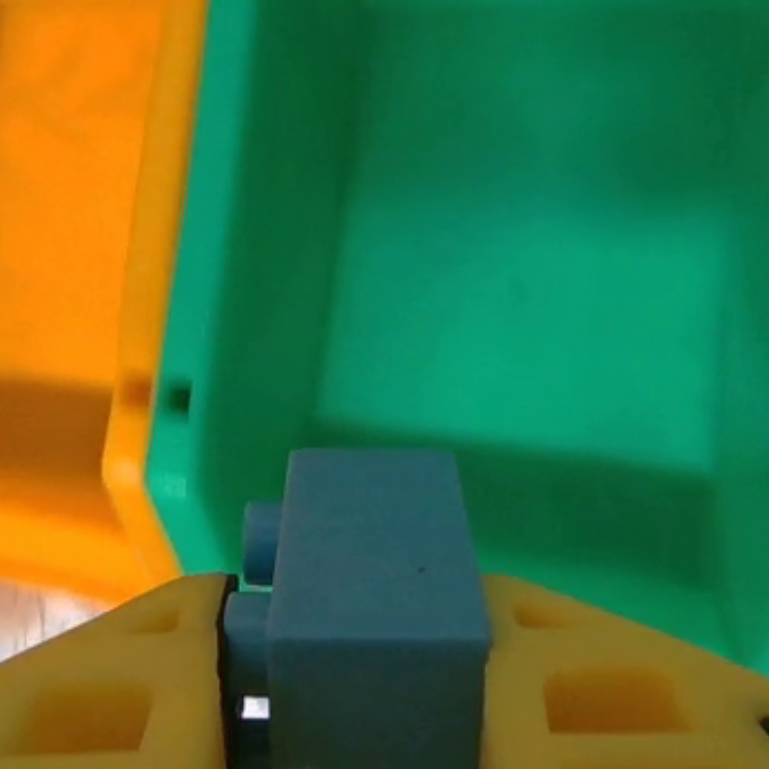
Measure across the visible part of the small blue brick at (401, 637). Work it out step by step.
Physical span ≈ 1.7 cm
Edge pixels: (269, 637), (490, 637)
Span in the image = 490 − 269 = 221 px
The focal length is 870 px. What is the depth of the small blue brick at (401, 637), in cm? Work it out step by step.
Distance = focal length × physical span / span in the image = 870 × 1.7 / 221 = 6.7 cm
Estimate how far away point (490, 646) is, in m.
0.067
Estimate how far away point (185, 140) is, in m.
0.167
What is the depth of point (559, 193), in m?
0.222
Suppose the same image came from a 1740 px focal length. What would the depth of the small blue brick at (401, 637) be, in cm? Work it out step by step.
Distance = focal length × physical span / span in the image = 1740 × 1.7 / 221 = 13.4 cm
